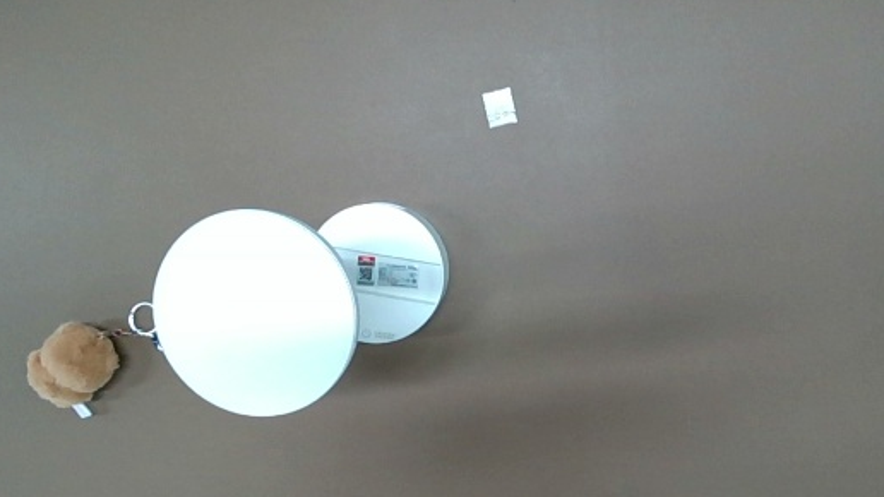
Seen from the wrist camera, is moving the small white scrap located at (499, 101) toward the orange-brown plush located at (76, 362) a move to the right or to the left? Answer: Left.
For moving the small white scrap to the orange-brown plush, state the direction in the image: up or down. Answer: Down.
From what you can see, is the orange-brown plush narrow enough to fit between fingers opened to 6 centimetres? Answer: Nope.
